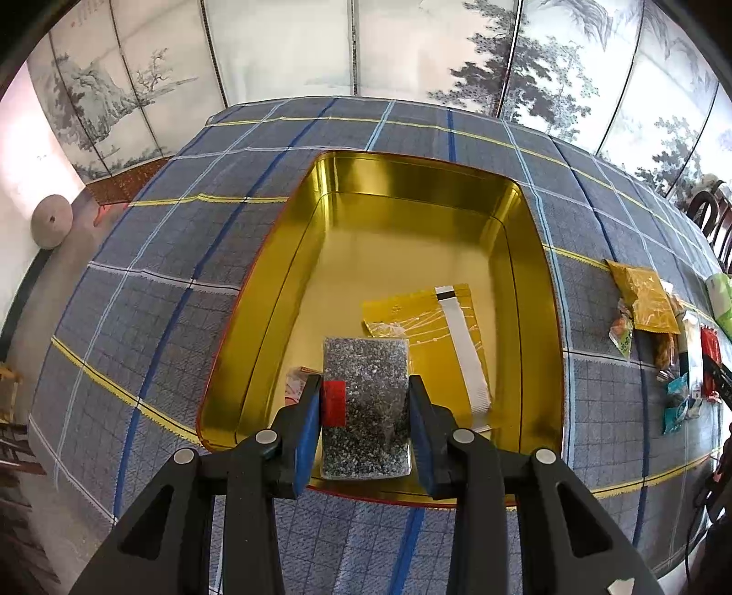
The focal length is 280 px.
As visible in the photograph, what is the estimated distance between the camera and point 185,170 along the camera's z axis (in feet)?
1.001

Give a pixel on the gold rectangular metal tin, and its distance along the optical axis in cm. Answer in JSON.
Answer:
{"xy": [256, 311], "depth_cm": 16.0}

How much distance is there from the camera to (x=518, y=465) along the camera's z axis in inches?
2.50

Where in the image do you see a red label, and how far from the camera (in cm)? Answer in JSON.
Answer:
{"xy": [334, 403], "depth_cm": 10.2}

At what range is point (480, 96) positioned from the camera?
0.658 meters

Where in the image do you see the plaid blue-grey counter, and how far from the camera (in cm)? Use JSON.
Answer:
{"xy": [151, 256], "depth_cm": 22.3}

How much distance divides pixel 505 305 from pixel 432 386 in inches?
3.79

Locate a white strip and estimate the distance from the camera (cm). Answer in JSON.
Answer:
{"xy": [462, 340], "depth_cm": 15.6}

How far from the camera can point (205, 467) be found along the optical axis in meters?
0.063

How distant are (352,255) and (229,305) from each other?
102 millimetres

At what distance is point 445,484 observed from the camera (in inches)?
2.37

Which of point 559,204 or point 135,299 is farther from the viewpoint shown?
point 559,204

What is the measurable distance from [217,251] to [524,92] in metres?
0.992

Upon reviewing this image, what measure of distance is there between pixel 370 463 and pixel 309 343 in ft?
0.331

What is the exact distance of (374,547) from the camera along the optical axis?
0.117 meters

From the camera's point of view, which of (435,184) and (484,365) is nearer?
(484,365)

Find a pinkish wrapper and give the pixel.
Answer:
(298,385)

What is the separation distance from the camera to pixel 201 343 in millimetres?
179

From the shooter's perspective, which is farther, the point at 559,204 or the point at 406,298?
the point at 559,204

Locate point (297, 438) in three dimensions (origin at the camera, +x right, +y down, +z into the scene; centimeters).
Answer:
(-1.9, 3.7, 7.4)

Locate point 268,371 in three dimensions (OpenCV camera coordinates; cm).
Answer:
(-6.1, 3.8, 16.8)

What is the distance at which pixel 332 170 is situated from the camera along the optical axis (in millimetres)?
223
